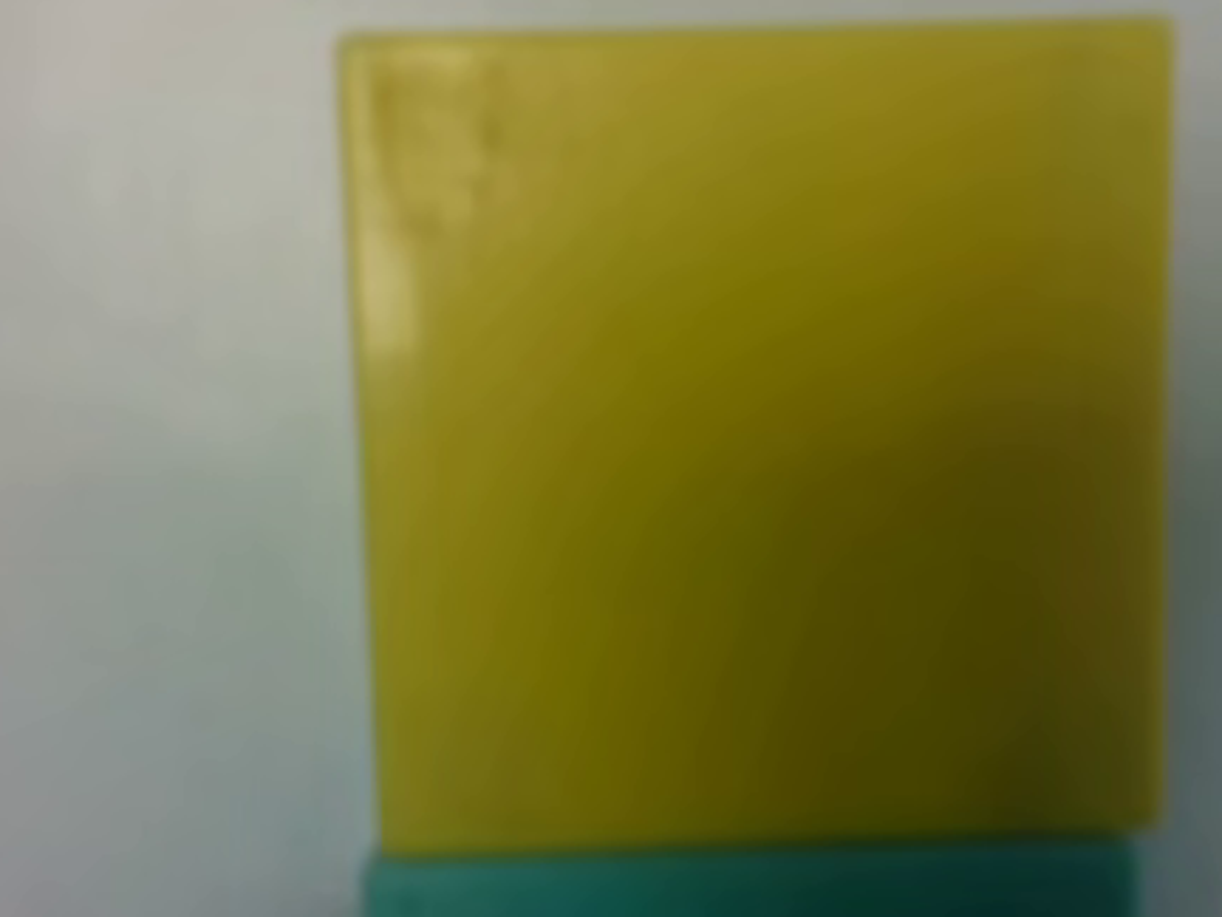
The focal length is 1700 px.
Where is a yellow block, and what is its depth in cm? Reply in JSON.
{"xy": [762, 329], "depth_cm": 8.9}
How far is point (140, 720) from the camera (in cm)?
12.1
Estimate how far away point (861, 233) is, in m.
0.088
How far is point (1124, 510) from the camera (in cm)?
9.1
